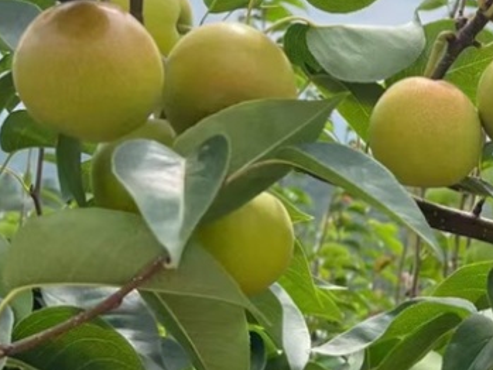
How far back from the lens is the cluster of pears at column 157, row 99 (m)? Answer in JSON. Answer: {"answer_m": 0.803}
